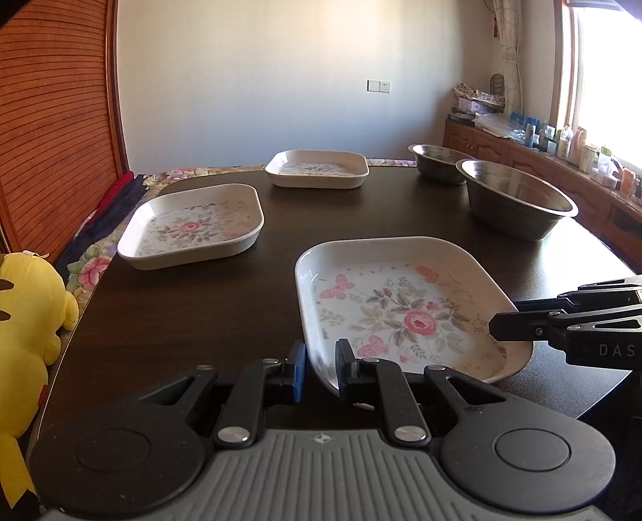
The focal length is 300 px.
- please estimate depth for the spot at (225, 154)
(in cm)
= 187.7
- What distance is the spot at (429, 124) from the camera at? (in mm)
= 1960
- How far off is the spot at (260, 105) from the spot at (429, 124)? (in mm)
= 1241
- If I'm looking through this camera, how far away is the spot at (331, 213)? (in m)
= 0.330
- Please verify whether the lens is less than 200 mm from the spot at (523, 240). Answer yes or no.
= No
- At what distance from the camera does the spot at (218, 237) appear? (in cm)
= 28.2
